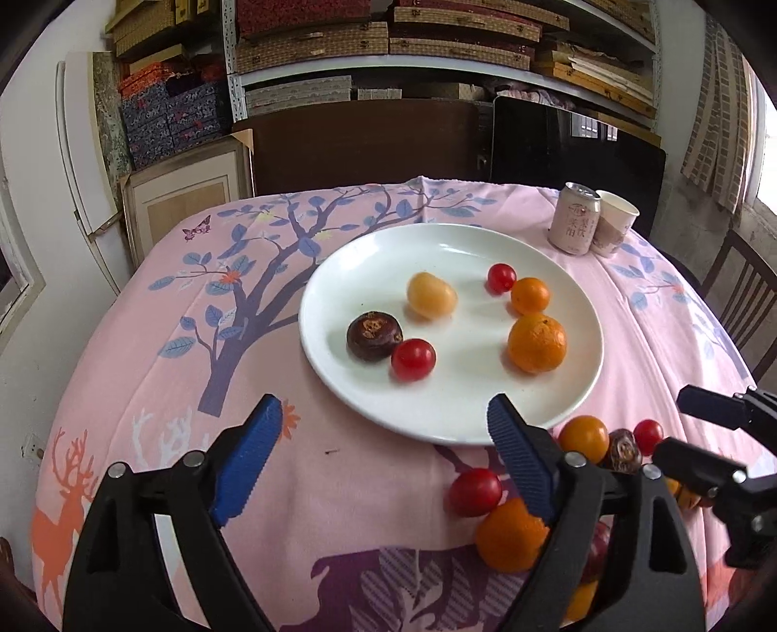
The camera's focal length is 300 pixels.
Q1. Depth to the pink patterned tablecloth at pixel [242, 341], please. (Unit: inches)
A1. Estimated at 9.8 inches.

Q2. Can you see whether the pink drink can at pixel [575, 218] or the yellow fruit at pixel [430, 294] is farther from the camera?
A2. The pink drink can is more distant.

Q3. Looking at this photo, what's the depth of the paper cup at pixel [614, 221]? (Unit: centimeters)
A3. Around 30.4 centimeters.

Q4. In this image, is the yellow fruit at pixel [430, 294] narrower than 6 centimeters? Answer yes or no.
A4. yes

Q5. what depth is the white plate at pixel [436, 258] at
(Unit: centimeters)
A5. The white plate at pixel [436, 258] sits about 31.6 centimeters away.

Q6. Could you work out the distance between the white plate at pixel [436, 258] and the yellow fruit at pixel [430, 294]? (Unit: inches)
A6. About 3.7 inches, straight-line.

